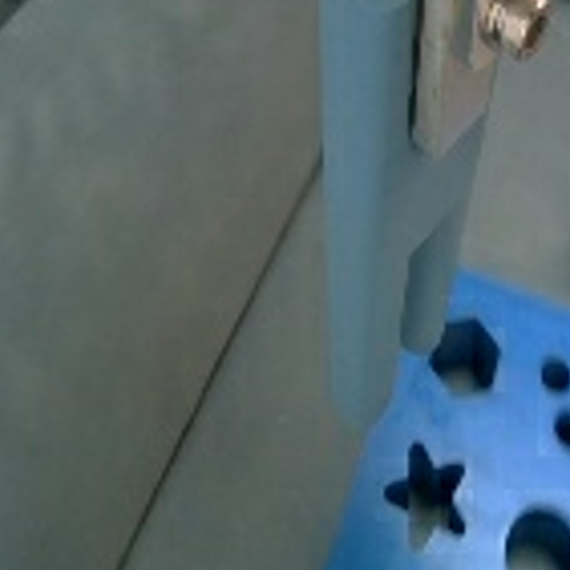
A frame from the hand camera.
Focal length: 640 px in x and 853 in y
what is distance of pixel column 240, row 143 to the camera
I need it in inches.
Approximately 18.8 inches.
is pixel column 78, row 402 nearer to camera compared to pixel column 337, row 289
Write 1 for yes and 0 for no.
0
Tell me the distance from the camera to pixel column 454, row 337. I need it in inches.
Approximately 15.9 inches.
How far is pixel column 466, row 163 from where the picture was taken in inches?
Approximately 6.9 inches.
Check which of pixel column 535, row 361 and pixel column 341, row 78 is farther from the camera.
Pixel column 535, row 361.
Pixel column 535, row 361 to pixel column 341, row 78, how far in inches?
Approximately 11.3 inches.
